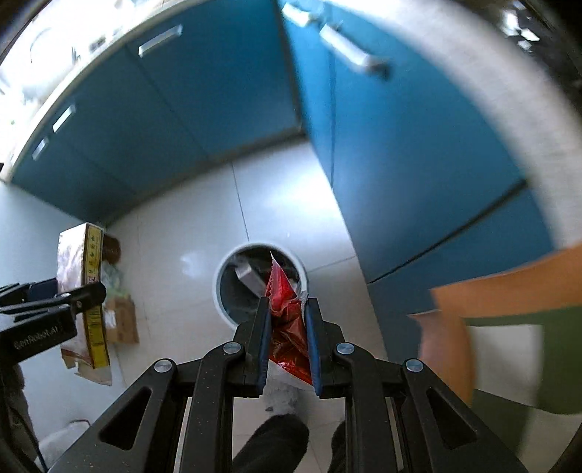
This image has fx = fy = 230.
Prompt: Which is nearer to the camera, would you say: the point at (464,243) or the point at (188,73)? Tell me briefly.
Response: I'd say the point at (464,243).

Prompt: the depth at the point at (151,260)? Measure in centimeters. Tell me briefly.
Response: Its depth is about 91.2 cm.

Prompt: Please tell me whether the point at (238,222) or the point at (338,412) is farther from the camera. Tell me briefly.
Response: Probably the point at (238,222).

